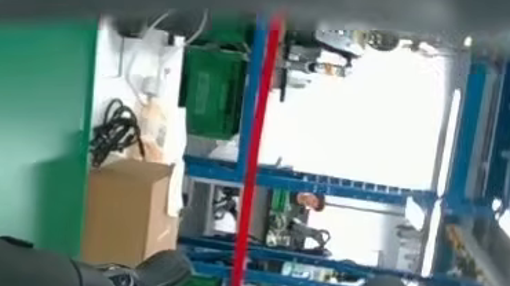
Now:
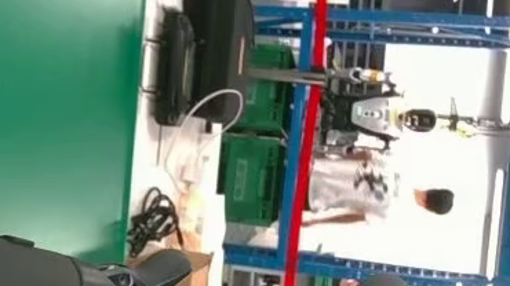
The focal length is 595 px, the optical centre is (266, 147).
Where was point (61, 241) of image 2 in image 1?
[24, 150]
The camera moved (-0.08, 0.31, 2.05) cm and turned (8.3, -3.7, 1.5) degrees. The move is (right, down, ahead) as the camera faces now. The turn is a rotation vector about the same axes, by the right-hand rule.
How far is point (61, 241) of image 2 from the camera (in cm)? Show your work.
In image 1: (24, 150)
Lens distortion: small
Without the rotation = (24, 150) rotated by (-8.3, 3.7, -1.5) degrees = (66, 242)
Disparity in x = 66 - 61 = 5 px, too small to triangulate
Estimated depth ≈ 66.8 cm
